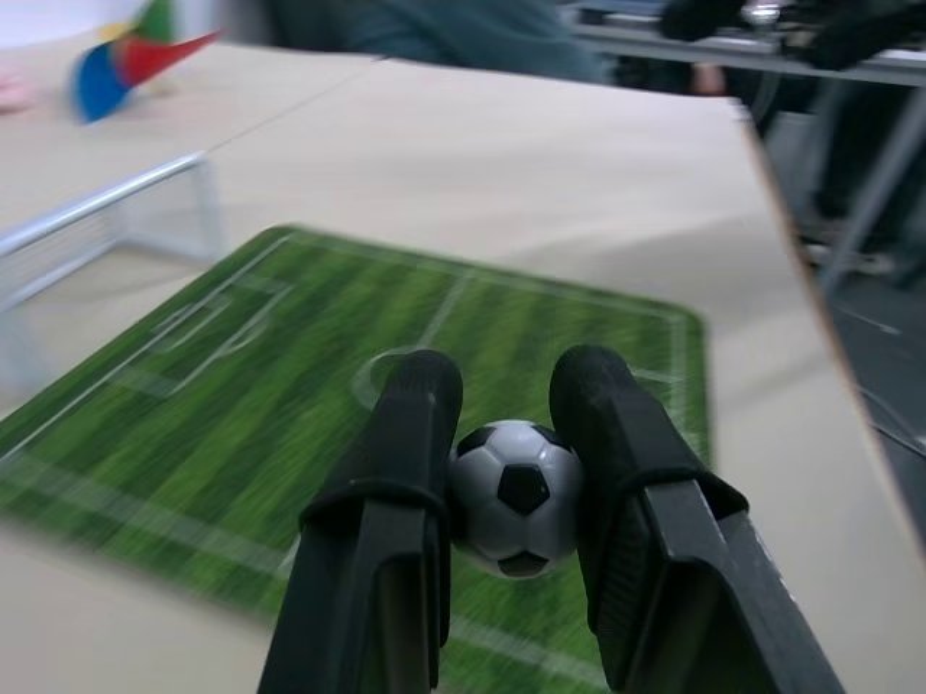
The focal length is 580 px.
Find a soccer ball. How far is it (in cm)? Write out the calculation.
Position in the image: (515, 473)
Edges: (515, 421), (515, 577)
Span in pixels = 577 - 421 = 156 px
True span: about 2.1 cm
Depth = focal length * true span / span in pixels = 580 * 2.1 / 156 = 7.8 cm
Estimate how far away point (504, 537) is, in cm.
7.5
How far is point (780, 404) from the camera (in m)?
0.223
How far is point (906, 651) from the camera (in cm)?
14.6
